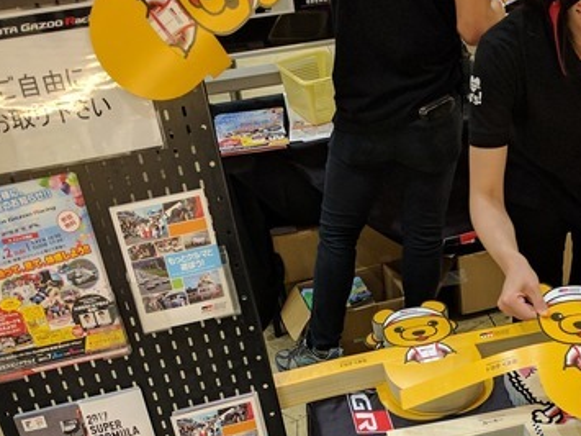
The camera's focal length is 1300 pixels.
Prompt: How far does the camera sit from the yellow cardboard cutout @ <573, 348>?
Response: Roughly 1.89 meters.

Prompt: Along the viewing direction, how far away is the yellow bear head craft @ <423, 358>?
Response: It's roughly 1.97 meters from the lens.

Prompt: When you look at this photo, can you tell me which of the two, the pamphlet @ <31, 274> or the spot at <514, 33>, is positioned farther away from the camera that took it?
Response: The more distant is the spot at <514, 33>.

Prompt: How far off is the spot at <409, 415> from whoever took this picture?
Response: Around 1.97 meters.

